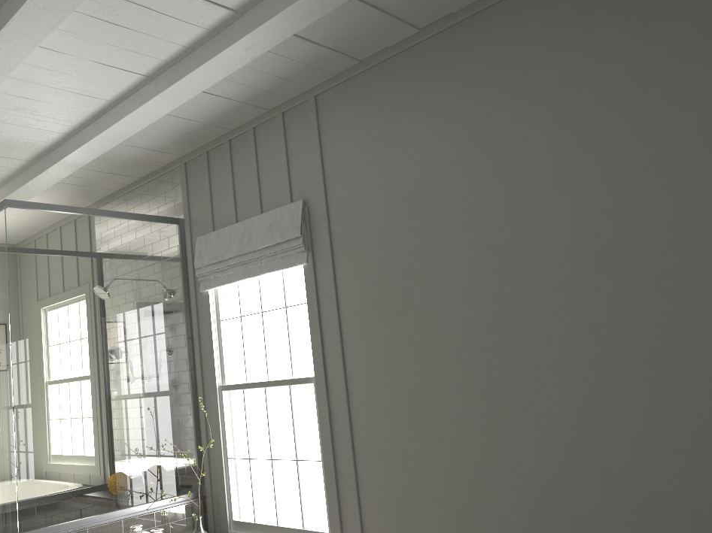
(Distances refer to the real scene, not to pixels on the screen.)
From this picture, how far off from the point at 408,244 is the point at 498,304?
1.86 feet

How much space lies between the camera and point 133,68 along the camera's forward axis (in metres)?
3.26

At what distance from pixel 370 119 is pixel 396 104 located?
0.57 ft

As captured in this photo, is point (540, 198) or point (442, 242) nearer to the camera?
point (540, 198)

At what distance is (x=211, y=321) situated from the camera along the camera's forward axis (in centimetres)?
431

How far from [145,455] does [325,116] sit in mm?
2355

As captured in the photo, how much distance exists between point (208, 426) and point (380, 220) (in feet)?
6.26

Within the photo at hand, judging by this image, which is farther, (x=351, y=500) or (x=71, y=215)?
(x=71, y=215)

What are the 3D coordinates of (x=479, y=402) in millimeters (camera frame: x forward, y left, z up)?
(3001, -550, -608)

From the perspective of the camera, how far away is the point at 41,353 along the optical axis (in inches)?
146

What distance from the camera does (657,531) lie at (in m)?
2.50

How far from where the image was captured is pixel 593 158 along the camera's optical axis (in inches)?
107

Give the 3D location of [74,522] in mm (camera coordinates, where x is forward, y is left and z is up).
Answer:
(3644, 1599, -1457)

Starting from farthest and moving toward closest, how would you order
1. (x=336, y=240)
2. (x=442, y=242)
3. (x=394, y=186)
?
(x=336, y=240) > (x=394, y=186) > (x=442, y=242)

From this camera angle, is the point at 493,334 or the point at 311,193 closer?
the point at 493,334

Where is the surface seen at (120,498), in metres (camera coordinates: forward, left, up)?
(3.89, 1.43, -1.40)

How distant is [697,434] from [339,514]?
1.83 metres

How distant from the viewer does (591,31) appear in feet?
9.03

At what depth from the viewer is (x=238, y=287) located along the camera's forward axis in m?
4.22

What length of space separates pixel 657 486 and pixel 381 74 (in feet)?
7.40

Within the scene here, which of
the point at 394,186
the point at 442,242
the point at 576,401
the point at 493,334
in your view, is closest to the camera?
the point at 576,401

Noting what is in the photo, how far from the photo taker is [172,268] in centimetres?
448

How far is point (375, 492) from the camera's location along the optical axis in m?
3.36
